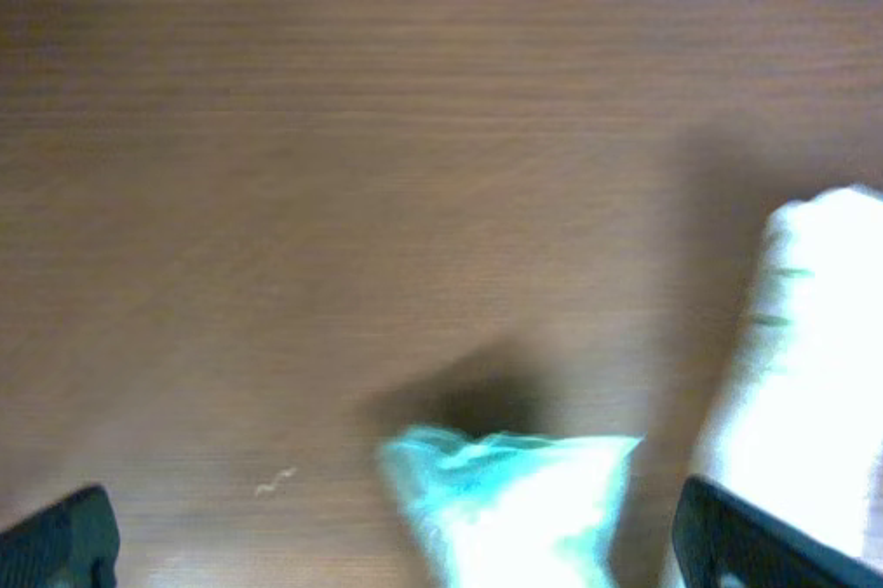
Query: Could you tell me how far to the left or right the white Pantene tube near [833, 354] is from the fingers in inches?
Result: right: 6.0in
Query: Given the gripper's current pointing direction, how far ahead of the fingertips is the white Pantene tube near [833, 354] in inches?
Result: 3.9in
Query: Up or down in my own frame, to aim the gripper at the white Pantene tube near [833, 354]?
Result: down
